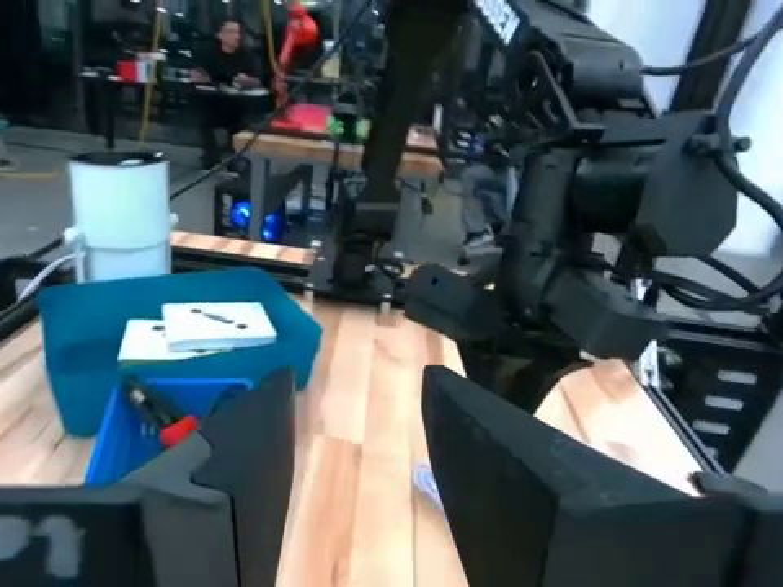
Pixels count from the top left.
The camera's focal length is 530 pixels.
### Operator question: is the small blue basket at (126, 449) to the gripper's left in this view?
Yes.

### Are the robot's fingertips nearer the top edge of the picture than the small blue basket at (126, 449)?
Yes.

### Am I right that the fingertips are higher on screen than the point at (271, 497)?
Yes.

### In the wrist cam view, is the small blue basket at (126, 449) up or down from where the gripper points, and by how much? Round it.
20 cm down.

